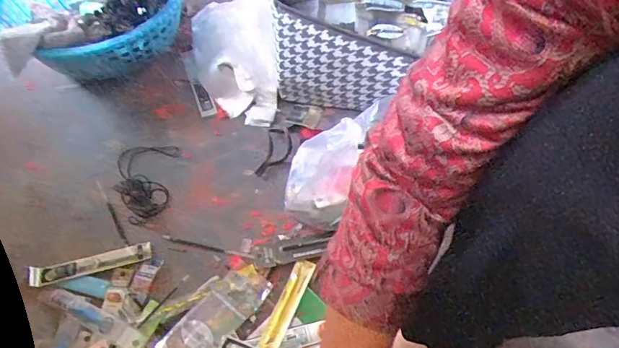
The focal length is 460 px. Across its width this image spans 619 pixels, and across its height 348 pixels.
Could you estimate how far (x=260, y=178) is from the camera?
674 millimetres

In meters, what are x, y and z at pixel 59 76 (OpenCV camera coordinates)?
(-0.429, -0.168, 0.788)

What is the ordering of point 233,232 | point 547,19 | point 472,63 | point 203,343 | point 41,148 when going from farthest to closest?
point 41,148 → point 233,232 → point 203,343 → point 472,63 → point 547,19

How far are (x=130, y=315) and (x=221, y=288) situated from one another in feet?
0.380

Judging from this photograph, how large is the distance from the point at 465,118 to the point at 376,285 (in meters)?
0.135

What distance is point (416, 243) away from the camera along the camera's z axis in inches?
12.46

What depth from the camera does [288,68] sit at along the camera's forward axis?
0.680 meters

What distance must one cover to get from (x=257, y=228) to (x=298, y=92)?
0.225 meters

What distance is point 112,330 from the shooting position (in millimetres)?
546

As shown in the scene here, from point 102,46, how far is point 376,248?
0.596 meters

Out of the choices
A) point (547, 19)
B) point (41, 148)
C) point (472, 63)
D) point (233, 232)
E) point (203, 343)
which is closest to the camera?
point (547, 19)

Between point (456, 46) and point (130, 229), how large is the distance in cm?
54.5

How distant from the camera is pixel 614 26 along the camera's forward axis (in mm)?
136

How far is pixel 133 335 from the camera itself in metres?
0.541

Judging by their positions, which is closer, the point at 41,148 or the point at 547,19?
the point at 547,19

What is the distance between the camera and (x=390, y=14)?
28.56 inches

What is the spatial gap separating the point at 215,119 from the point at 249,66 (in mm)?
102

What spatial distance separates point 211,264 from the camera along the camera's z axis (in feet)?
1.980

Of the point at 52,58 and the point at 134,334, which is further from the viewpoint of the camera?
the point at 52,58

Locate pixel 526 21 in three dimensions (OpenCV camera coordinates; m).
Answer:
(0.084, -0.059, 0.178)

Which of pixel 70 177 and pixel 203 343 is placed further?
pixel 70 177

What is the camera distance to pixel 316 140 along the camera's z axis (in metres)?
0.596

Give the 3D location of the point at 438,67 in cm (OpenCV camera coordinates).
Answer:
(6.9, -5.7, 24.4)
